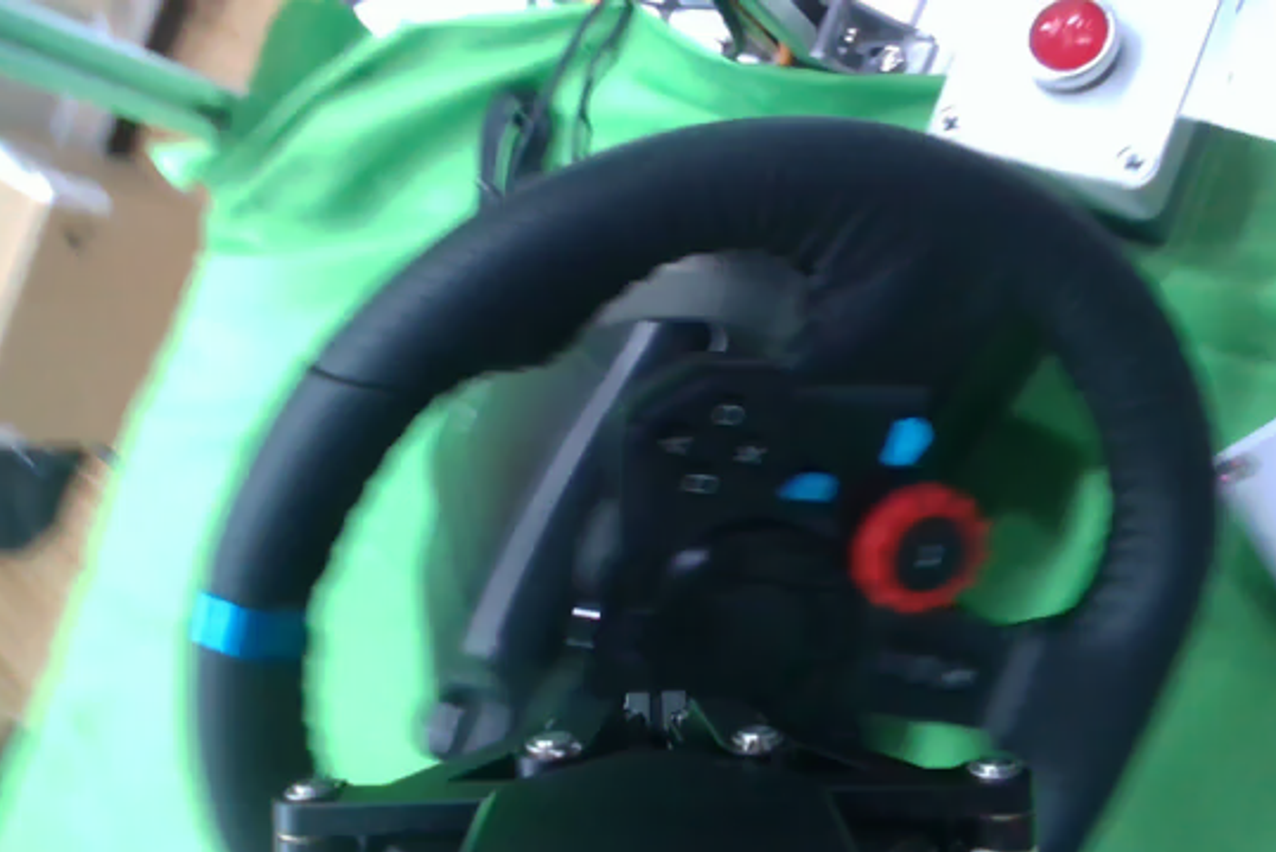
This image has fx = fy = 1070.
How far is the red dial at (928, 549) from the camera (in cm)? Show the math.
True size ≈ 3.8 cm
Opposite edges: (852, 549), (985, 549)
Size in the image = 985 - 852 = 133 px
Depth = focal length × true size / size in the image = 1070 × 3.8 / 133 = 30.6 cm
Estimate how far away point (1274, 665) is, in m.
0.373
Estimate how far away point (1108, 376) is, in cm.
27.9
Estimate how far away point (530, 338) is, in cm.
23.7
